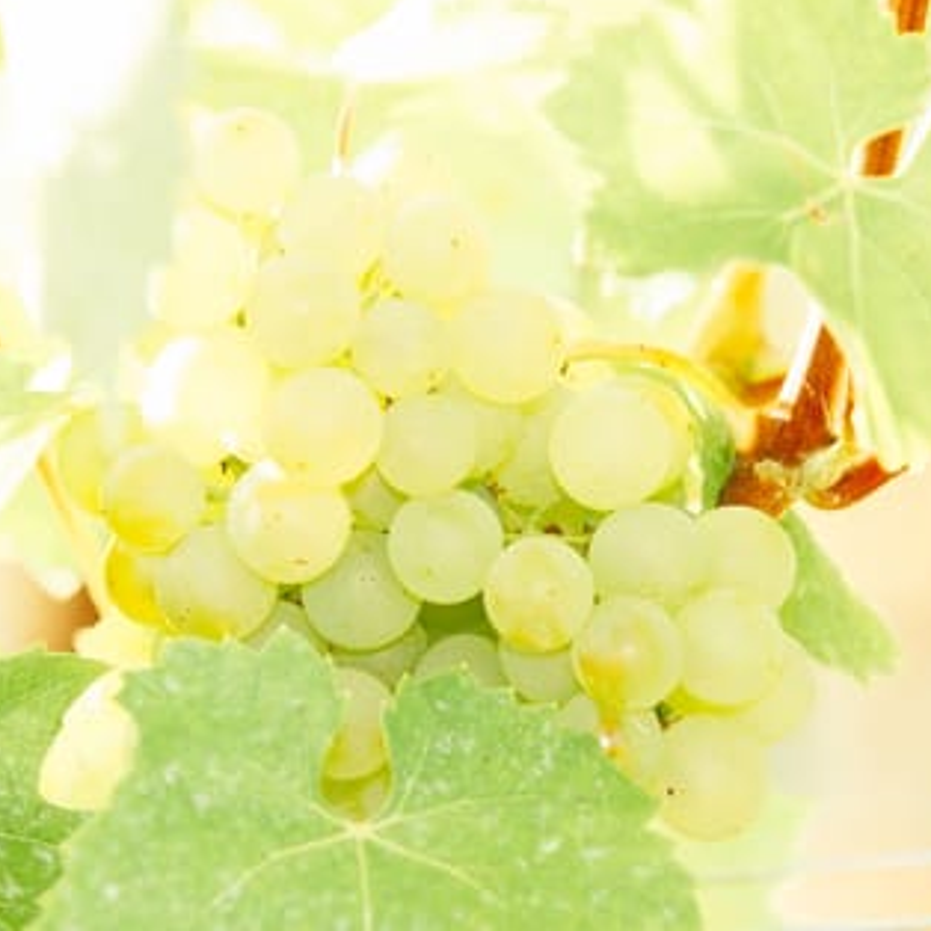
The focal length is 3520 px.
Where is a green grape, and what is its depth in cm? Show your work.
Location: (209, 395)
Edge pixels: (197, 464), (220, 327)
Size in pixels = sqrt((220 - 197)^2 + (464 - 327)^2) = 139 px
Real size: about 1.8 cm
Distance from the camera = focal length * real size / size in pixels = 3520 * 1.8 / 139 = 45.6 cm
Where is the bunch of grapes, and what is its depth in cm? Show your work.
Location: (428, 484)
Edge pixels: (155, 283), (784, 733)
Size in pixels = sqrt((784 - 155)^2 + (733 - 283)^2) = 773 px
Real size: about 9.9 cm
Distance from the camera = focal length * real size / size in pixels = 3520 * 9.9 / 773 = 45.1 cm
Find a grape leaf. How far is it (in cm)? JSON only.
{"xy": [799, 194], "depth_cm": 44.0}
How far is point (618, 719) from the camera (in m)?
0.455
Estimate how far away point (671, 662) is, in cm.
44.4
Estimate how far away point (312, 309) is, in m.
0.442
